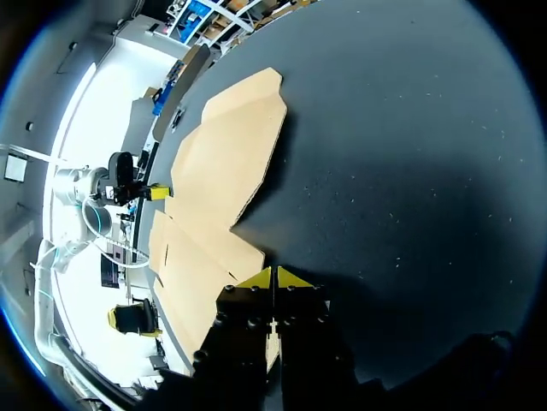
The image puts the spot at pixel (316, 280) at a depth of 0.094 meters.
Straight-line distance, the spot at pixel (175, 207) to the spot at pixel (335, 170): 0.258 meters.
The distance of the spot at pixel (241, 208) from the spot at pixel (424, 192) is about 0.126 meters.
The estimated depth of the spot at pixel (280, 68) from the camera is 0.163 meters.
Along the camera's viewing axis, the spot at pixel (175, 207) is 0.263 meters out.
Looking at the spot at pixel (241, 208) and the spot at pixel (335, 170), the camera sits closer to the spot at pixel (335, 170).
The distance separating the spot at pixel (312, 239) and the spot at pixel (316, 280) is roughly 0.024 meters.
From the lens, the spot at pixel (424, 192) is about 0.064 meters away.
